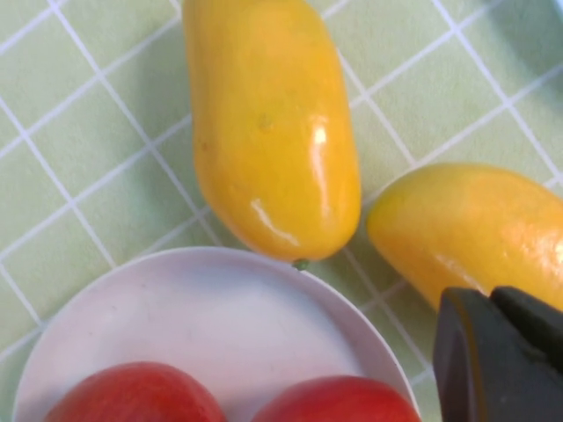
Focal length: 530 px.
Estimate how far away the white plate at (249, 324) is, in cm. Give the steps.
Actual size ≈ 15.3 cm
Edge pixels: (43, 334), (378, 334)
Size in pixels = 378 − 43 = 335 px
Distance from the camera = focal length × actual size ÷ size in pixels = 530 × 15.3 ÷ 335 = 24.2 cm
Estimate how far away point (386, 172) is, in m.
0.246
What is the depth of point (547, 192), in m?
0.202
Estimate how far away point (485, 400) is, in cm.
7.2
